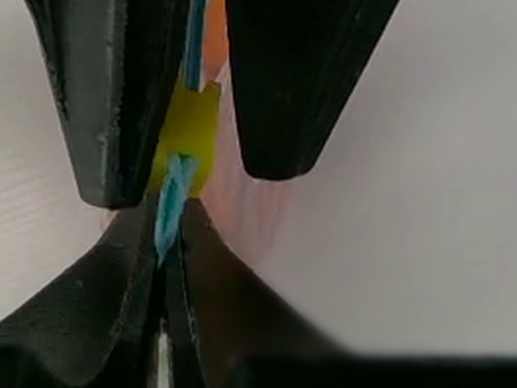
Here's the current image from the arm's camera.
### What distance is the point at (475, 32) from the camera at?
Depth: 14.3 inches.

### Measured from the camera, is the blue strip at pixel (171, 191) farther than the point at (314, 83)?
Yes

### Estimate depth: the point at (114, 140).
3.8 inches or so.

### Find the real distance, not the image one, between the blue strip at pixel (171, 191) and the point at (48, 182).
Best guess: 7.7 inches.

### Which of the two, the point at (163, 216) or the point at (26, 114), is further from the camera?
That would be the point at (26, 114).

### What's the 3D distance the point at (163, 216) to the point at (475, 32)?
About 11.0 inches apart.

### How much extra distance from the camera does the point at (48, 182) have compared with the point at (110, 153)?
Roughly 8.5 inches.

